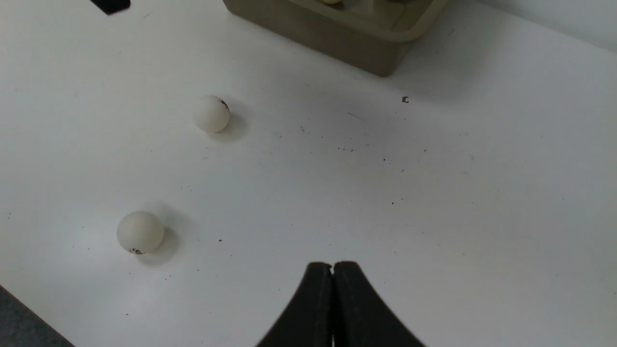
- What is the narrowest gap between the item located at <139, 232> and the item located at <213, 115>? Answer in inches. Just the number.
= 4
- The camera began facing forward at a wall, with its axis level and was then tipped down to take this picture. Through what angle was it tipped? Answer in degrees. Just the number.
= 61
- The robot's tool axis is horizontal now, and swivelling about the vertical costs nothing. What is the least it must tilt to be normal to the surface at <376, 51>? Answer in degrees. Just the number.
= 13
